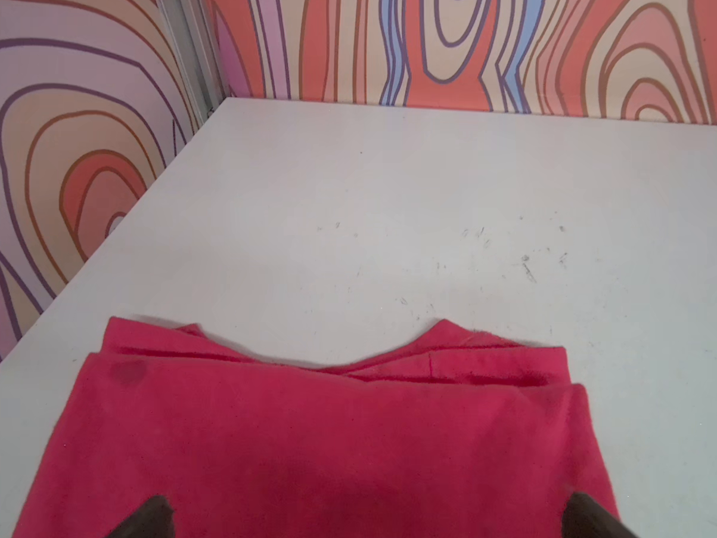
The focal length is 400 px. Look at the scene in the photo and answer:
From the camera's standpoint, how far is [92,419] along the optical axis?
0.646 ft

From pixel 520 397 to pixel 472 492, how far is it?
48 millimetres

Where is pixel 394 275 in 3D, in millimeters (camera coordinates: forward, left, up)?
(267, -25, -5)

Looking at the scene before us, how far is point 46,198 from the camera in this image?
0.307 meters

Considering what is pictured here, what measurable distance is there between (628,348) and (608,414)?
4.5 cm

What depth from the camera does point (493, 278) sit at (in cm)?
26.1

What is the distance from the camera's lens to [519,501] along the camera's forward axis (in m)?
0.169

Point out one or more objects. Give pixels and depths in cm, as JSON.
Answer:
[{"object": "magenta-pink t-shirt", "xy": [337, 437], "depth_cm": 19.0}]

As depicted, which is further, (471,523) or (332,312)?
(332,312)

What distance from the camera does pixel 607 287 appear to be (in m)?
0.251

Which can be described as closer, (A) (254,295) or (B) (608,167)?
(A) (254,295)

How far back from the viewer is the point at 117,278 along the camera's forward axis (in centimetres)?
27.7

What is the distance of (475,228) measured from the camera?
0.294 m

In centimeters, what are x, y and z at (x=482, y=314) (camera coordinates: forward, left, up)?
(24.1, -7.6, -2.6)

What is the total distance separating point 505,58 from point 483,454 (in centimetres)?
37.7

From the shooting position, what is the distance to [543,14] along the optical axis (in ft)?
1.275

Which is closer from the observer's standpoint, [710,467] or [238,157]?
[710,467]

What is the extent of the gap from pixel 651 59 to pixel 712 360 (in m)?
0.308
